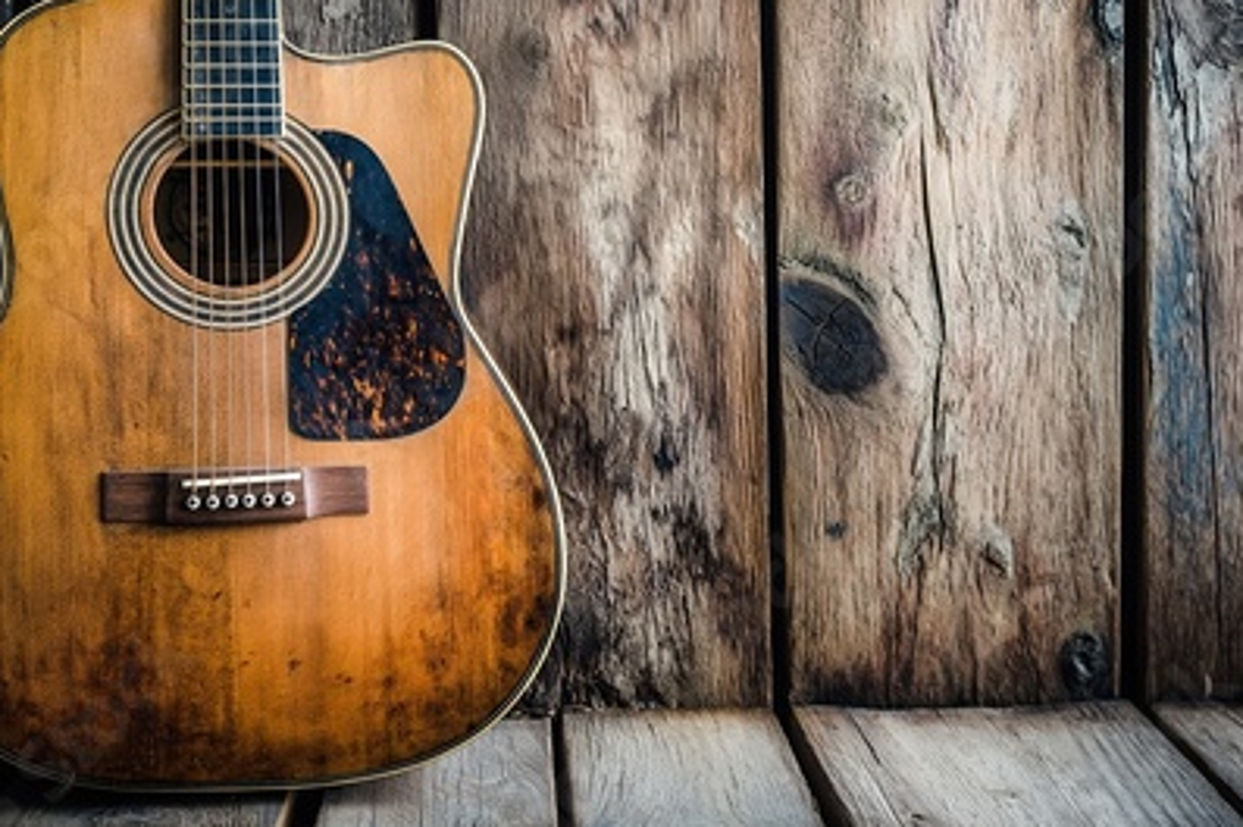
[request] Find the distance between the guitar body near (183, 393) and the guitar bridge near (233, 496). (in meters)
[reply] The distance is about 0.07 meters.
[request] Give the depth of the guitar body near (183, 393) relative to the camera. (in meters)
[reply] The camera is 1.41 meters from the guitar body near (183, 393).
[request] At what distance from the camera does the tortoiseshell pickguard near (374, 321) appear? (in meters)
[reply] Somewhere near 1.43 meters.
[request] Roughly how far is pixel (114, 292) from the tortoiseshell pickguard near (374, 321) in the actual scene? (in meters)
[reply] Just about 0.16 meters.
[request] Depth of the guitar sound hole near (233, 214) from the viewer? (in meters)
[reply] I'd say 1.50 meters.
[request] Work out how far the guitar bridge near (233, 496) is from the camera's viewpoint. (in meters)
[reply] Around 1.40 meters.
